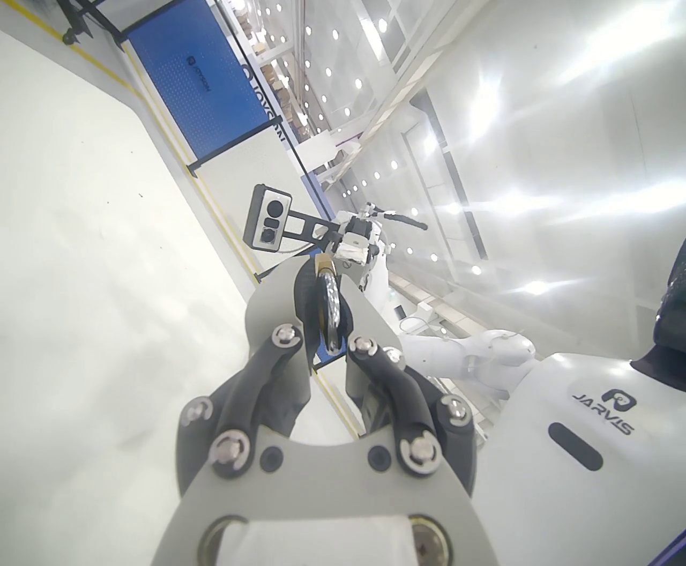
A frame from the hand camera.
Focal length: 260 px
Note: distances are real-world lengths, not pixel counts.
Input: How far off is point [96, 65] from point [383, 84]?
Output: The vector from point [383, 84] to point [96, 65] has a length of 5.02 m.
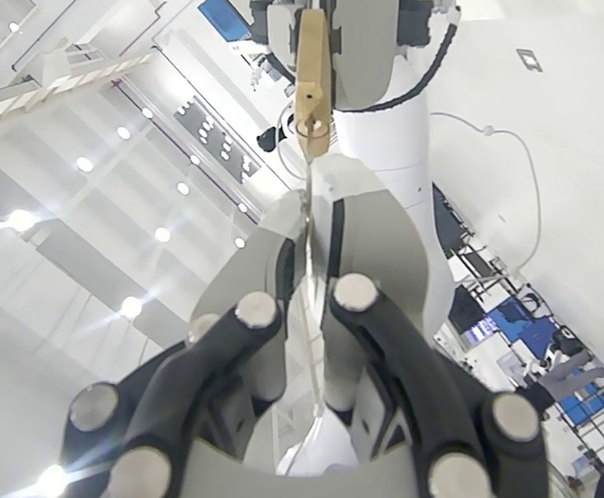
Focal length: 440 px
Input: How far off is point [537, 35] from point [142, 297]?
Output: The vector from point [142, 297] to point [537, 35] has a length of 4.21 m.
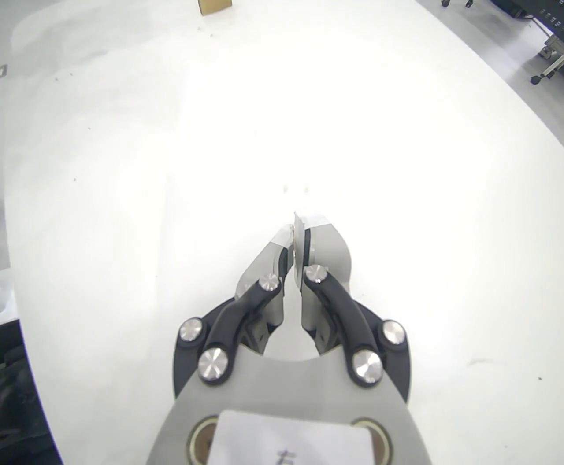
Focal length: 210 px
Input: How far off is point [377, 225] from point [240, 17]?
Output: The vector from point [240, 17] to point [377, 225] has a length of 0.31 m.
